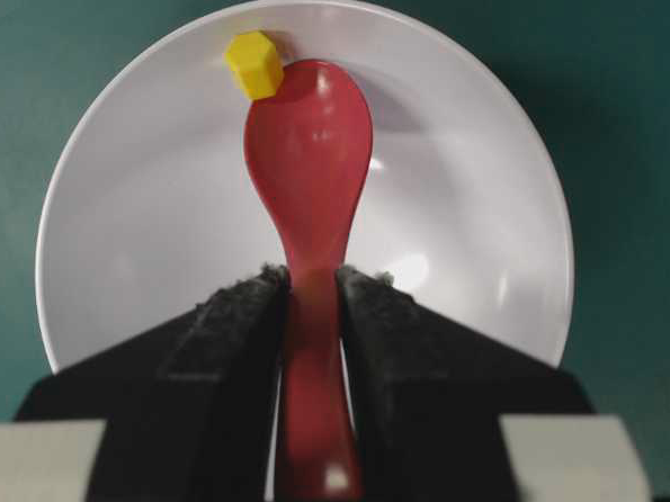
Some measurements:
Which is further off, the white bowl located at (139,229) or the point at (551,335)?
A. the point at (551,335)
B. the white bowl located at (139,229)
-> B.
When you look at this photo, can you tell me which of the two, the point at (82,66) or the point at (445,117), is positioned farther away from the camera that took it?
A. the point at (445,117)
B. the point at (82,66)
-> B.
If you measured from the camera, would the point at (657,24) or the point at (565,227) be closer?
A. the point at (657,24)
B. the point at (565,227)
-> B.
